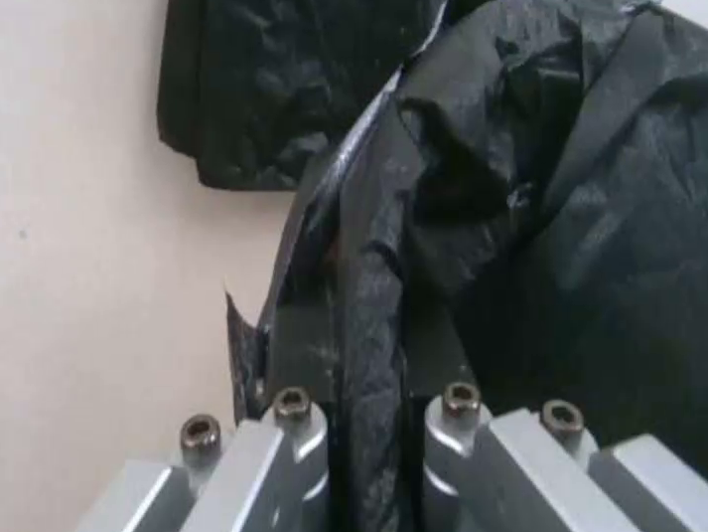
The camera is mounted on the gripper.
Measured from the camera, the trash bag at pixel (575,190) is 13.9 centimeters away.
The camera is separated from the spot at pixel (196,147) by 38.6 centimeters.
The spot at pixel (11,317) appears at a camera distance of 41.0 centimeters.
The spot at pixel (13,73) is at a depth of 35.1 centimeters.
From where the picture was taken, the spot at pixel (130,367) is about 46.4 centimeters away.
